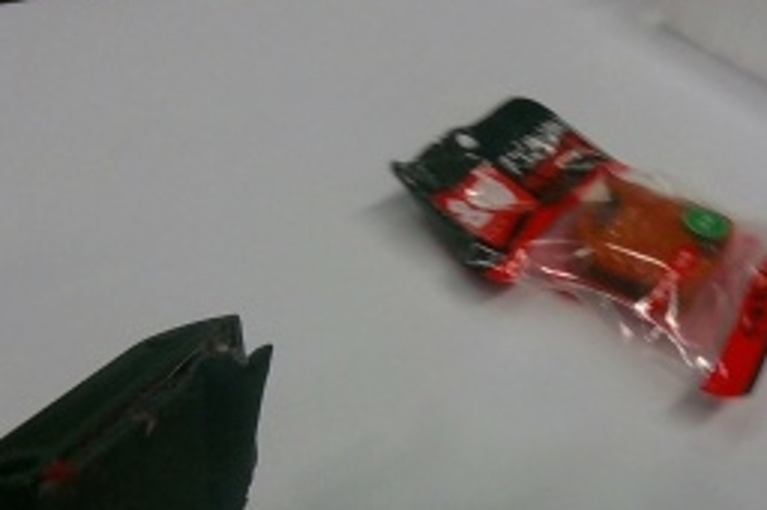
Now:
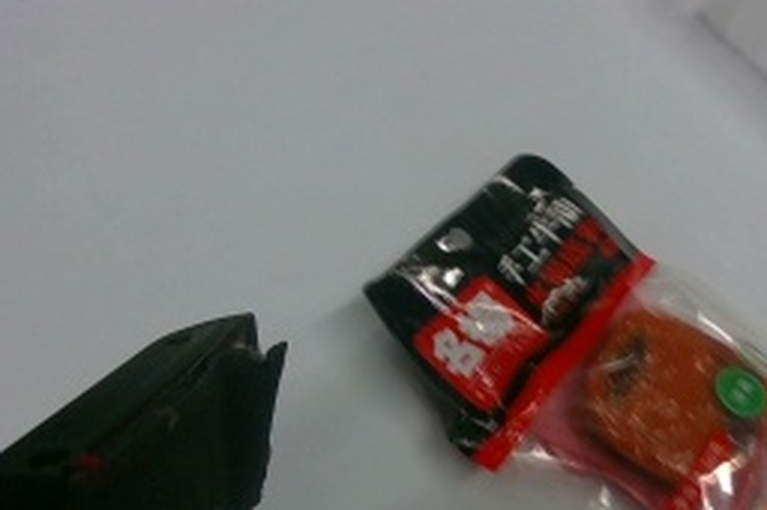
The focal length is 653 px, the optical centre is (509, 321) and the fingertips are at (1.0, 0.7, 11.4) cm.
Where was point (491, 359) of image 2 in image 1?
[497, 217]
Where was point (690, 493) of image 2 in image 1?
[666, 289]
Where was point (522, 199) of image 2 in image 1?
[516, 123]
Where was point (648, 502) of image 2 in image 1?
[631, 304]
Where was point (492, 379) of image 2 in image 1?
[498, 228]
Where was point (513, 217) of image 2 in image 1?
[509, 133]
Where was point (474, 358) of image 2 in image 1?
[483, 217]
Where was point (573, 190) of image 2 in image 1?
[558, 118]
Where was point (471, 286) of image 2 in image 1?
[477, 172]
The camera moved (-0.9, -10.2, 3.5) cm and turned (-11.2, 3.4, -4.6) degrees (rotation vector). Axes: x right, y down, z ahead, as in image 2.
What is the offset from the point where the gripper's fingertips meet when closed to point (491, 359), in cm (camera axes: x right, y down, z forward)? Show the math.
Same point in image 1: (497, 217)
Lens distortion: small
With the camera's turn undone = (497, 217) rotated by (11.2, -3.4, 4.6) degrees = (471, 77)
Parallax in y = 77 - 359 = -282 px
Pixels from centre = 77 - 321 = -244 px
Depth = (focal length · move down - pixels from centre · move ahead) / parallax = (653 · (-10.2) - (-244) · 3.5) / (-282) = (-6660.6 - (-854)) / (-282) = -5806.6 / (-282) = 20.6 cm
Right of the camera = (x - centre x) · depth / focal length = (491 - 509) · 20.6 / 653 = -0.6 cm
Down from the camera = (y - centre y) · depth / focal length = (359 - 321) · 20.6 / 653 = 1.2 cm
From the fingertips = (right, down, depth) - fingertips = (-0.6, 1.2, 20.6) - (1.0, 0.7, 11.4) = (-1.6, 0.5, 9.2) cm
Would the fingertips close on that exact spot? no
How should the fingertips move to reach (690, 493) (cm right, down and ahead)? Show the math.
Same point in image 1: (666, 289)
Lens distortion: small
With the camera's turn undone = (666, 289) rotated by (11.2, -3.4, 4.6) degrees = (636, 171)
Parallax in y = 171 - 493 = -322 px
Pixels from centre = 171 - 321 = -150 px
Depth = (focal length · move down - pixels from centre · move ahead) / parallax = (653 · (-10.2) - (-150) · 3.5) / (-322) = (-6660.6 - (-525)) / (-322) = -6135.6 / (-322) = 19.1 cm
Right of the camera = (x - centre x) · depth / focal length = (690 - 509) · 19.1 / 653 = 5.3 cm
Down from the camera = (y - centre y) · depth / focal length = (493 - 321) · 19.1 / 653 = 5.0 cm
From the fingertips = (right, down, depth) - fingertips = (5.3, 5.0, 19.1) - (1.0, 0.7, 11.4) = (4.3, 4.3, 7.7) cm
Would the fingertips close on that exact spot? no
